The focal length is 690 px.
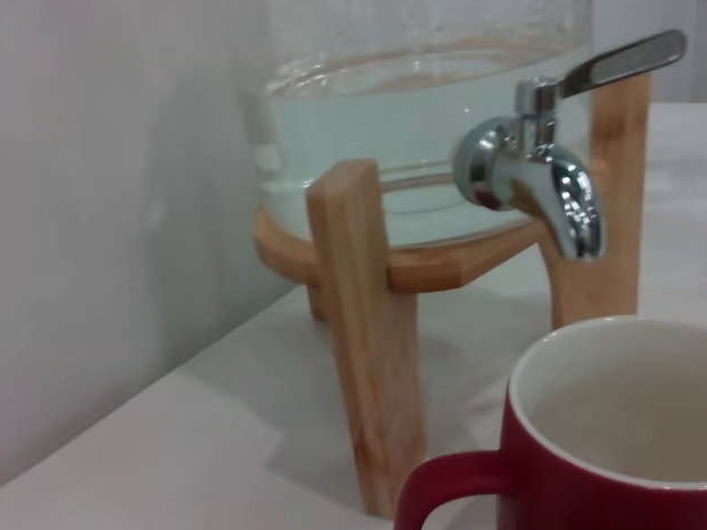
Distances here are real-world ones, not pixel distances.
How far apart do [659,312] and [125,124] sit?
30.5 centimetres

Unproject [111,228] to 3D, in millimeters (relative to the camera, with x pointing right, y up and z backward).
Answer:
(-128, 19, -364)

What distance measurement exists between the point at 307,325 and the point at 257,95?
0.19 meters

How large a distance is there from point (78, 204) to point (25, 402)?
0.10 m

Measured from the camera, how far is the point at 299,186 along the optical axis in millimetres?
275

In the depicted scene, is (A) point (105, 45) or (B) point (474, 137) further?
(A) point (105, 45)

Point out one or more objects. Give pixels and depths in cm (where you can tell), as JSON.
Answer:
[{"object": "cup", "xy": [609, 449]}, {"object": "faucet", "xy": [538, 183], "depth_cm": 21.6}]

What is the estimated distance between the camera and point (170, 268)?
39.9cm

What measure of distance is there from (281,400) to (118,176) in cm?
14.5

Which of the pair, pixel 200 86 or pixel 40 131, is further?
pixel 200 86

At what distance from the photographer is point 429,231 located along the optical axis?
260 mm

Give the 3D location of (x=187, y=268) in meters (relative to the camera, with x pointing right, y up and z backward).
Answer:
(-0.099, -0.002, -0.409)

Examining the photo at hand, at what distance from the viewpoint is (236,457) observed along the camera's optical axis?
1.063 ft

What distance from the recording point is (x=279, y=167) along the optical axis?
0.28 m

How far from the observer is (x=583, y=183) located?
0.21 m

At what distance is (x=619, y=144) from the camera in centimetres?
32.1

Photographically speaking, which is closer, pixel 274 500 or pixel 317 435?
pixel 274 500

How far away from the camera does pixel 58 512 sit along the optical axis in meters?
0.31
